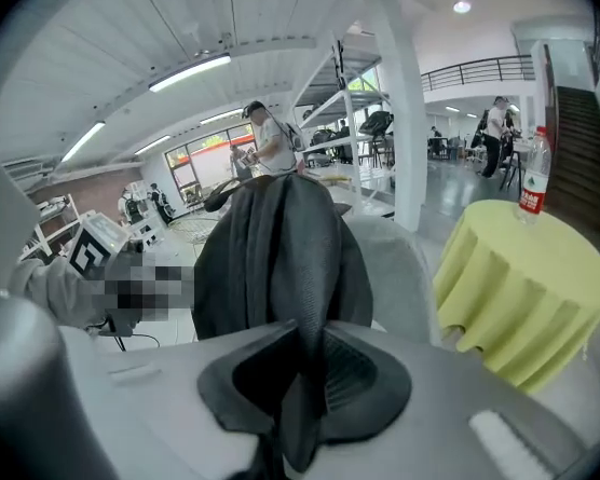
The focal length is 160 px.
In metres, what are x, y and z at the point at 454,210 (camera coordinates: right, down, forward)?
(1.572, -0.296, 1.239)

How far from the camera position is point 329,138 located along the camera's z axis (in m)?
1.978

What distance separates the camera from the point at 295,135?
1.671 metres

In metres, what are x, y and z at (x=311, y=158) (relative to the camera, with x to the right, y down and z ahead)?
(0.193, -1.478, 2.725)

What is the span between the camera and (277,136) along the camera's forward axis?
1.483 m

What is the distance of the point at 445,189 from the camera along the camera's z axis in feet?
5.658

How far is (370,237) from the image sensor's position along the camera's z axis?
13.02 inches

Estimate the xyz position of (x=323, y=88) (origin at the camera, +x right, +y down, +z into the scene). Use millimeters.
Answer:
(297, -2113, 1757)

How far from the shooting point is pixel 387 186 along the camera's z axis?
2.229m

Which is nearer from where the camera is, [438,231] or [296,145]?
[438,231]

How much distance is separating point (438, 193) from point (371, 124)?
1.290m

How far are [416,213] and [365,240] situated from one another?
5.204 ft

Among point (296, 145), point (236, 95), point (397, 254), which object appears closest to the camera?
point (397, 254)

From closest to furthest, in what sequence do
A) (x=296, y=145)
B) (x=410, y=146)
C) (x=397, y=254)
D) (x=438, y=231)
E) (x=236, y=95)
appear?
(x=397, y=254) → (x=410, y=146) → (x=438, y=231) → (x=296, y=145) → (x=236, y=95)

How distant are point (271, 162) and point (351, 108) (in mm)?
957

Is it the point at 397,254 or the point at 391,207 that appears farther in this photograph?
the point at 391,207

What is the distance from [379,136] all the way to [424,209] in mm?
886

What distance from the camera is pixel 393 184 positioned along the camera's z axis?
219.9 centimetres

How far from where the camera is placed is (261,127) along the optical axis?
1519mm

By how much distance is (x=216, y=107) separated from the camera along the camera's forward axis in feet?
9.970

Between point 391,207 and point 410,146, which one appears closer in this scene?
point 410,146

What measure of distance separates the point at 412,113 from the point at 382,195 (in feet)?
3.826

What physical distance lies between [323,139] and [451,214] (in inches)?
76.03
